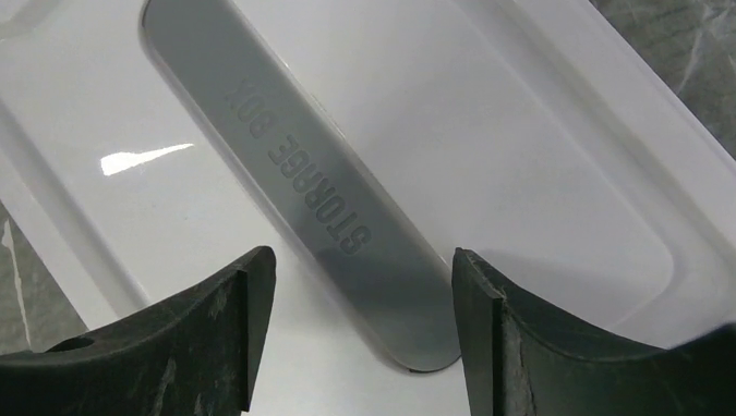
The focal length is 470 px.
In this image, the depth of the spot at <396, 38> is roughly 15 centimetres.
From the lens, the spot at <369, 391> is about 16 centimetres away.
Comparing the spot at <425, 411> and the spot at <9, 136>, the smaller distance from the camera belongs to the spot at <425, 411>.
